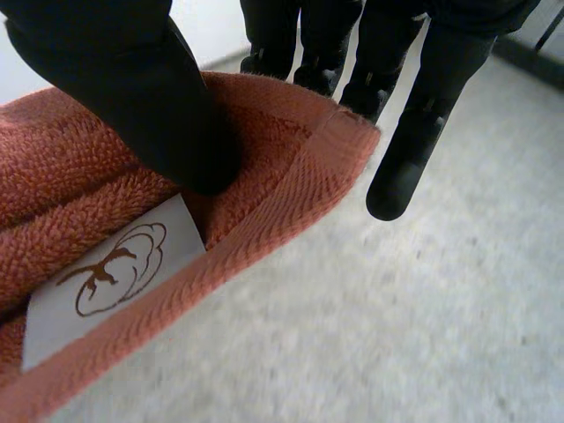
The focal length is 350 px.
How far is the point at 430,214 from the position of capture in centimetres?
79.4

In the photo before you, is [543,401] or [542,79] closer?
[543,401]

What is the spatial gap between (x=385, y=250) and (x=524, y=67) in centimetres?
94.8

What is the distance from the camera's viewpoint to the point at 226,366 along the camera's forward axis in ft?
1.915

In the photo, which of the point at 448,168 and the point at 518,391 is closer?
the point at 518,391

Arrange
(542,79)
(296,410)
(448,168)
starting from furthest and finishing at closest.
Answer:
(542,79) > (448,168) > (296,410)

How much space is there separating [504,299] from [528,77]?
84.8 centimetres

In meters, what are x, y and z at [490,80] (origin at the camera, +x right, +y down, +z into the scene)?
(0.680, -0.411, 1.105)

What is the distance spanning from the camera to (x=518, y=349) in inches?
24.99

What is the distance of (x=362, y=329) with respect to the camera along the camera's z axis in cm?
63.5

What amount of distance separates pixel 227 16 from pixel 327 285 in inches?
29.87

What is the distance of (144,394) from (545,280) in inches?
31.79

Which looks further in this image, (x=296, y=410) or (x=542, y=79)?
(x=542, y=79)

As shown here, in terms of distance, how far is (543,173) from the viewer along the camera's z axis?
89.7 cm

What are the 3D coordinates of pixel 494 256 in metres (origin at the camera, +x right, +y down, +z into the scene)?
(0.467, 0.104, 0.744)

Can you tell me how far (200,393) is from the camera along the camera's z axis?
55.8 cm

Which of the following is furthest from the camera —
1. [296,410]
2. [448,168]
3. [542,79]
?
[542,79]

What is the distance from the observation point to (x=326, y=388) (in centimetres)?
57.5

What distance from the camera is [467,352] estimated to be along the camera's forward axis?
0.624 meters

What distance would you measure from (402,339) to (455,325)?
0.112 m

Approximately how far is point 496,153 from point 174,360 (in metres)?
0.926

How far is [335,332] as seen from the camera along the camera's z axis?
24.68 inches

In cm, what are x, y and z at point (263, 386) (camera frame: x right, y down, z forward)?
(-2.6, 29.3, 57.0)
